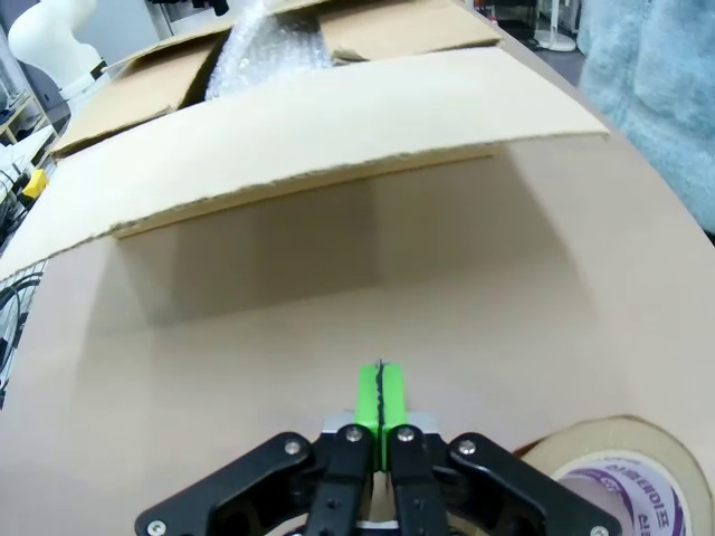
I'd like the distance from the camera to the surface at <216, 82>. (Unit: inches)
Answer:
The camera is 11.4 in from the surface at <216, 82>.
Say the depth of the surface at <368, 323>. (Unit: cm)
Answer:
Roughly 23.7 cm.
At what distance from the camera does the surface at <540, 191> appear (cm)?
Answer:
Approximately 28.3 cm.
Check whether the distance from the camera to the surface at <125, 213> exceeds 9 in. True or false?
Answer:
false
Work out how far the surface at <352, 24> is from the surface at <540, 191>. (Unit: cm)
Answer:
They're about 20.9 cm apart.
